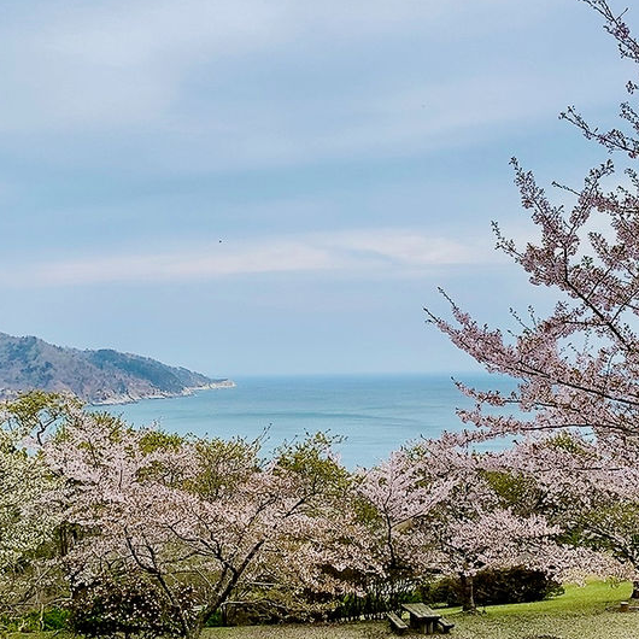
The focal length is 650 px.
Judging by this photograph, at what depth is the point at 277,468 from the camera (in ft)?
38.8

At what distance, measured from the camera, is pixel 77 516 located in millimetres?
10000

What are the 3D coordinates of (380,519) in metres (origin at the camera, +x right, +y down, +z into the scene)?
(1.21, 3.98, 12.93)

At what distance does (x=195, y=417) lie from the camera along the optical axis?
58004 millimetres

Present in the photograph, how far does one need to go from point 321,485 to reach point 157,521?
2.31m

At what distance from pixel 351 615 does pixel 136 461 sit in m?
5.10

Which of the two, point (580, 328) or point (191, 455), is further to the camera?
point (191, 455)

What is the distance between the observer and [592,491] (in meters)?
13.4

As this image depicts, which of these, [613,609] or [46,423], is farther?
[46,423]

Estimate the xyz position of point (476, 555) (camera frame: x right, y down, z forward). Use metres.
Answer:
(2.95, 4.42, 12.18)

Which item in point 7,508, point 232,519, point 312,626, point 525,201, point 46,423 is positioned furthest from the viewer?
point 46,423

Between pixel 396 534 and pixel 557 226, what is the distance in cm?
981

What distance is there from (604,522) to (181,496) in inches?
358

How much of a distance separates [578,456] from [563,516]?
28.1 feet

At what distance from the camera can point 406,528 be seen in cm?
1313

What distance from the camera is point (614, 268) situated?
434 cm

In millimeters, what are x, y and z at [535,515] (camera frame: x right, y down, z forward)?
(4255, 3860, 12835)

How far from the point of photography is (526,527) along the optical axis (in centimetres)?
1186

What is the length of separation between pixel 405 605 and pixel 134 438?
19.3 feet

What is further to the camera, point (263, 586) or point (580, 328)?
point (263, 586)

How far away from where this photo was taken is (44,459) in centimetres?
1042

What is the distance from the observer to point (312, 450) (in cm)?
1308

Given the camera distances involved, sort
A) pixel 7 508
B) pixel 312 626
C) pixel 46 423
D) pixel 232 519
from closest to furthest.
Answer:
pixel 7 508
pixel 232 519
pixel 312 626
pixel 46 423
